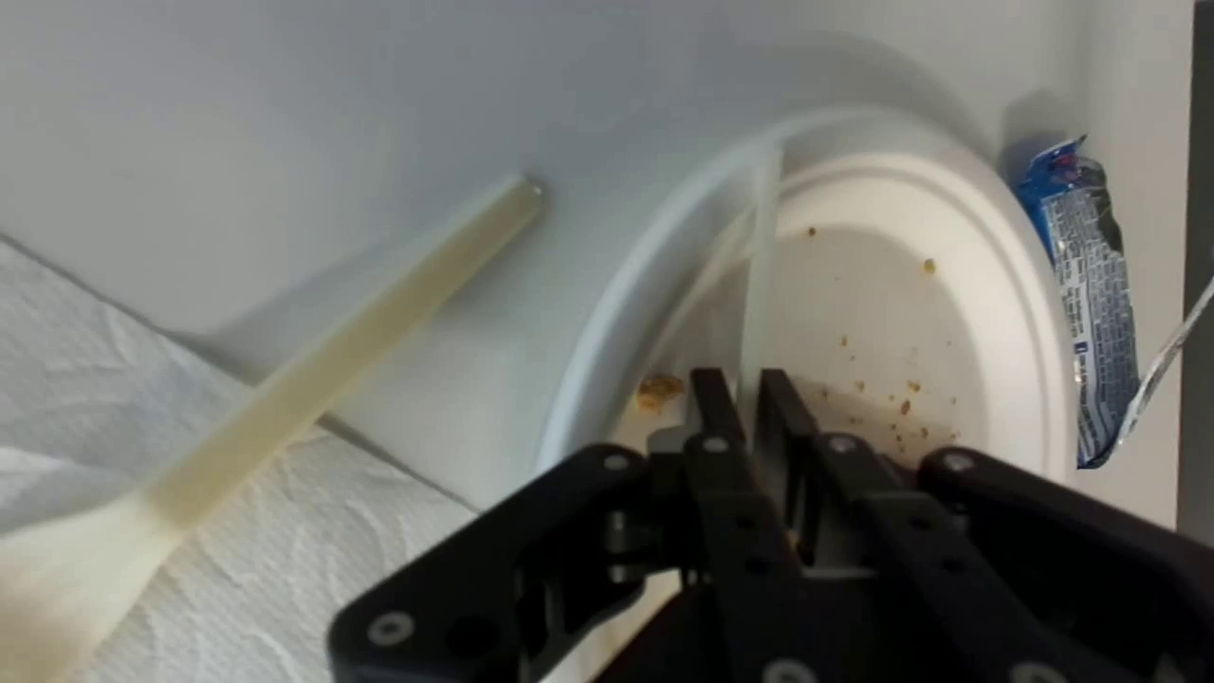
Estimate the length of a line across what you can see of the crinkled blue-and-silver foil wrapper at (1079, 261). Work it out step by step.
Physical size ≈ 10.4 cm
Edges: (1053, 146), (1118, 432)
Size in pixels = sqrt((1118 - 1053)^2 + (432 - 146)^2) = 293 px
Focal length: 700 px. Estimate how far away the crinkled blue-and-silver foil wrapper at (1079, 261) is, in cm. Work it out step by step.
Depth = focal length * physical size / size in pixels = 700 * 10.4 / 293 = 24.8 cm
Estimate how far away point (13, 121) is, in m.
0.10
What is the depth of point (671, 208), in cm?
15.4
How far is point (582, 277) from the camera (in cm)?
15.6
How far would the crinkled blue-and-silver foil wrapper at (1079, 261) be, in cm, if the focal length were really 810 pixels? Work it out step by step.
Depth = focal length * physical size / size in pixels = 810 * 10.4 / 293 = 28.8 cm
